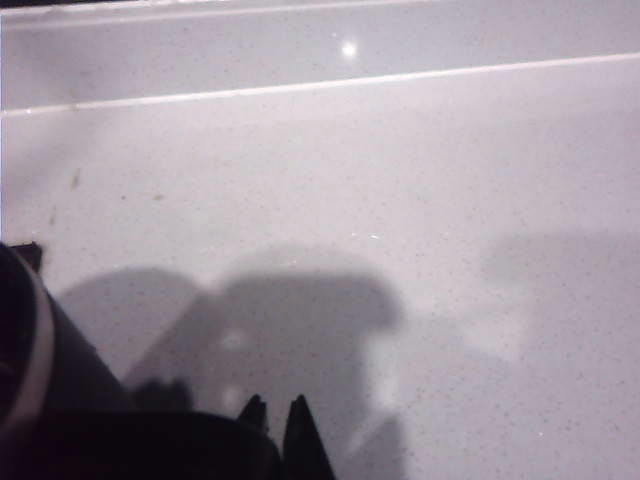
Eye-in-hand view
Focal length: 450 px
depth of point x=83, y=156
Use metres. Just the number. 0.260
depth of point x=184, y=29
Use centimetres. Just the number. 26.3
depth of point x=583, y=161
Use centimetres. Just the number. 27.3
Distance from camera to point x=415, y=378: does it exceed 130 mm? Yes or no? yes
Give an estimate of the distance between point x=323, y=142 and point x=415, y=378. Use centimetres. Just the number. 15.0
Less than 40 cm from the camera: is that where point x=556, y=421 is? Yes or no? yes
